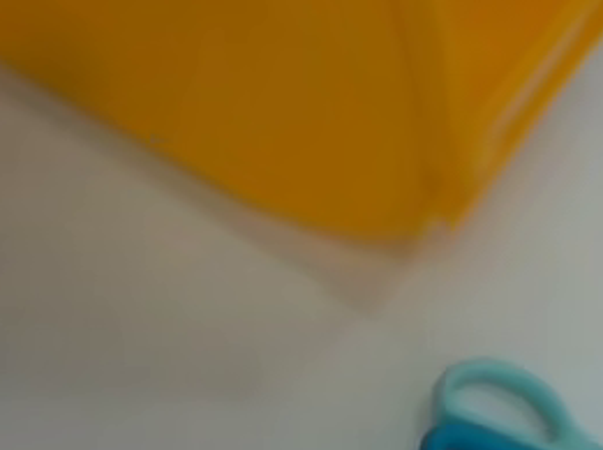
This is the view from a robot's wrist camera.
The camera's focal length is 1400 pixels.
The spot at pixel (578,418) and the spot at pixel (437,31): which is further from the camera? spot at pixel (578,418)
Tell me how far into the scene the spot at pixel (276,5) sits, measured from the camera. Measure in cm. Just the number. 33.5
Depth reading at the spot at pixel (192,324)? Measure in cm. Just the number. 35.8
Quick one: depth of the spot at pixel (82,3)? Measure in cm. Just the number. 36.9
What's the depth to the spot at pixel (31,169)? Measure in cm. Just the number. 38.2
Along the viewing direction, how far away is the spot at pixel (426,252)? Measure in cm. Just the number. 39.9
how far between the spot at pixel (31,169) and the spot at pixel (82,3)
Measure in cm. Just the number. 4.8
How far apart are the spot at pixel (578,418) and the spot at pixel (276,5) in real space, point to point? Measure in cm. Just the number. 13.1
